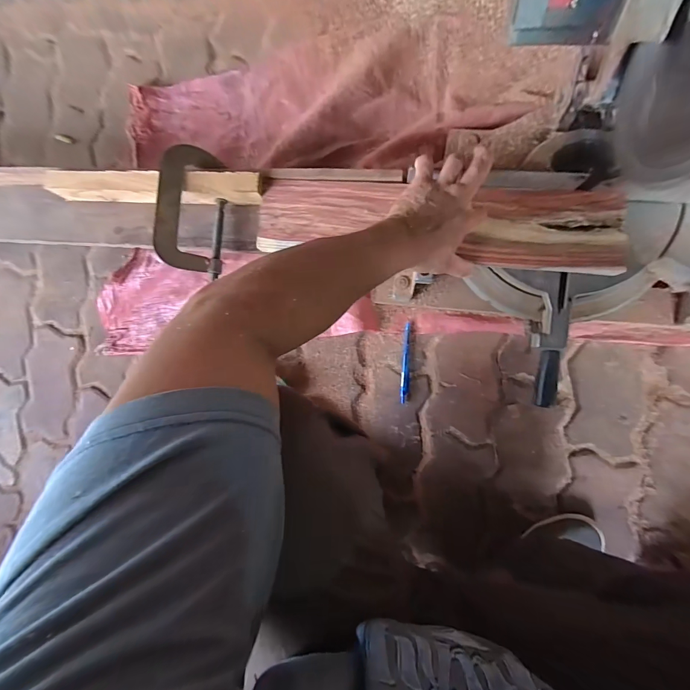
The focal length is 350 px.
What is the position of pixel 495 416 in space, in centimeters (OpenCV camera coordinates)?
(25.3, 12.0, 58.1)

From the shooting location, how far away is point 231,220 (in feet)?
1.735

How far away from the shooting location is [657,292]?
526mm

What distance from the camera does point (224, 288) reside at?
23.6 centimetres

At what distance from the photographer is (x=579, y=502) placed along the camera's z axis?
0.566 metres

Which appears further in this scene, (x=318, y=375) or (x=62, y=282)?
(x=62, y=282)

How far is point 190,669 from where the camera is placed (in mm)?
123

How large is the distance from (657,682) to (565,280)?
1.333ft

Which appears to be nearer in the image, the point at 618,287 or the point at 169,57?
the point at 618,287

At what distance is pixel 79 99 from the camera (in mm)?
702

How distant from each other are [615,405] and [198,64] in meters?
0.982

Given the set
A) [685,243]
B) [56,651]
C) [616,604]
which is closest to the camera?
[56,651]

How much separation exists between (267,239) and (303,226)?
2.20 inches

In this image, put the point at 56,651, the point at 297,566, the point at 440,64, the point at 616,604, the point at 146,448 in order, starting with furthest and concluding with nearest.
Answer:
1. the point at 440,64
2. the point at 616,604
3. the point at 297,566
4. the point at 146,448
5. the point at 56,651

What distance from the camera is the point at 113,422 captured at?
16.2cm

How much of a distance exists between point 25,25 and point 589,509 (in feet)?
4.671

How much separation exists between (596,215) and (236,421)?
1.639 ft

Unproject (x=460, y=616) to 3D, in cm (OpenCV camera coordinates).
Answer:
(13.1, 30.7, 39.2)

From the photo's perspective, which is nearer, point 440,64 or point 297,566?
point 297,566

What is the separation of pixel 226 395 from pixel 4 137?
0.967 meters

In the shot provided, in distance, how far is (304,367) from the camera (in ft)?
2.047

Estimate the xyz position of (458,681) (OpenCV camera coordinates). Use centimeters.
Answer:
(7.8, 23.0, 23.6)

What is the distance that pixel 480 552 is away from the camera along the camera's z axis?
0.579 m
